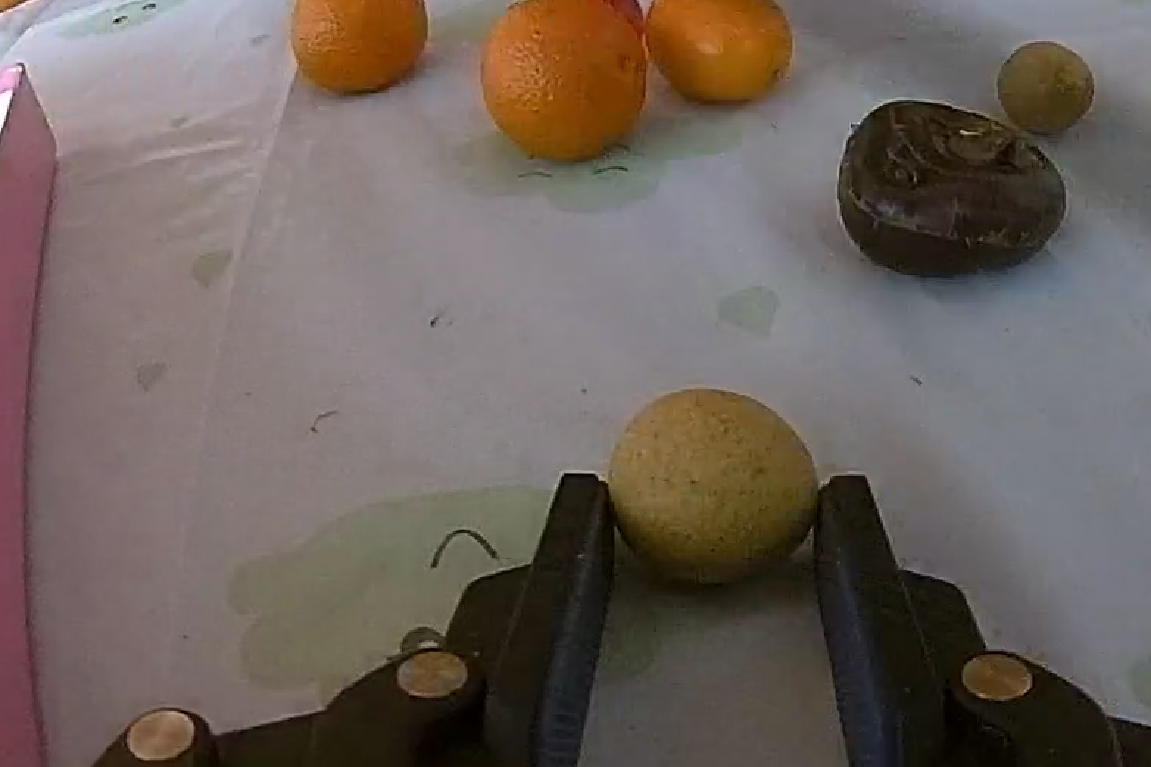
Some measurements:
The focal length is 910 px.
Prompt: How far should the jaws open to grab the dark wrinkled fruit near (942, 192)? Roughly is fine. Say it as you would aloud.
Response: four centimetres

